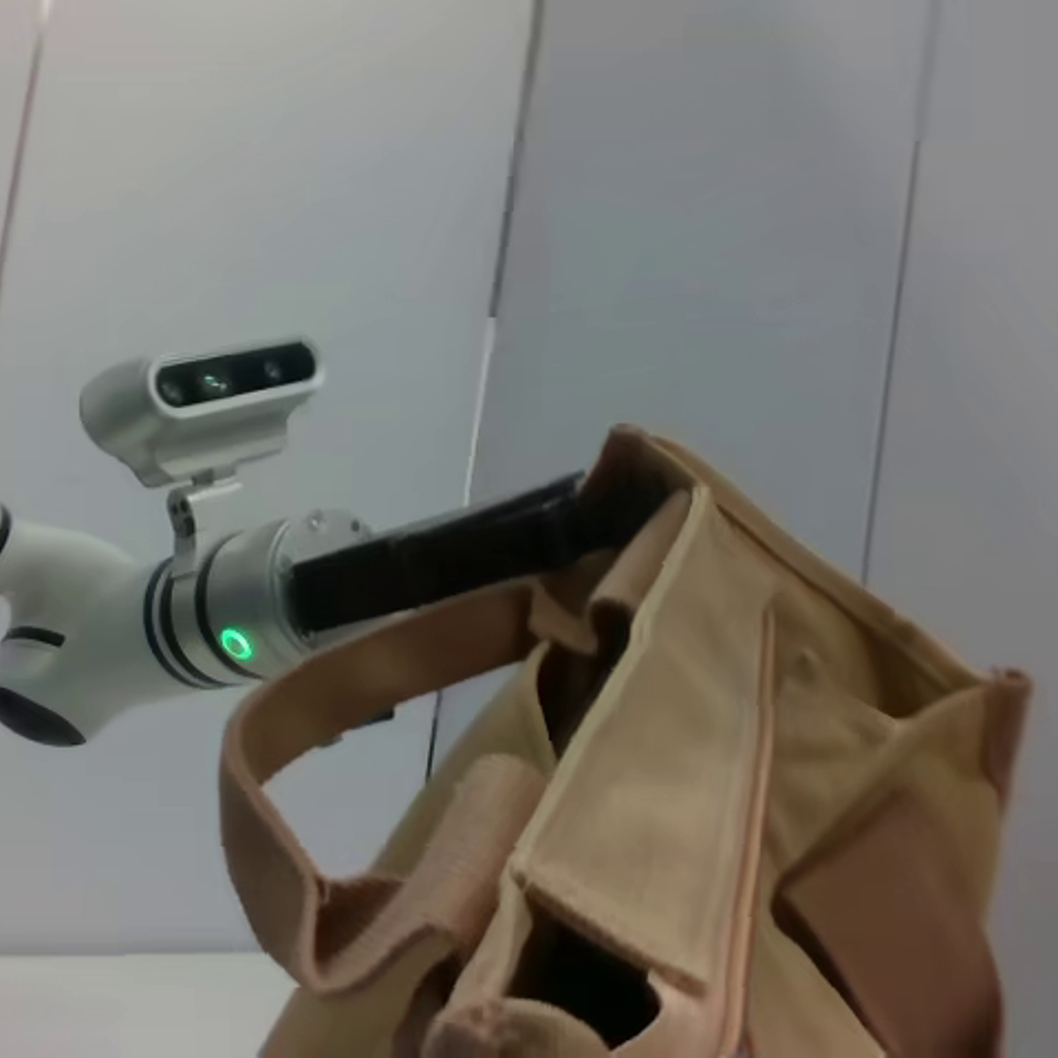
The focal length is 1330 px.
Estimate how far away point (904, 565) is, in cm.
78.1
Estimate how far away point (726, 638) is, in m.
0.31
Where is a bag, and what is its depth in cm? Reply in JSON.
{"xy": [708, 838], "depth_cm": 27.1}
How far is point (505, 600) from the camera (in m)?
0.36
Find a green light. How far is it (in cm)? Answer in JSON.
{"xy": [234, 640], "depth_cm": 46.2}
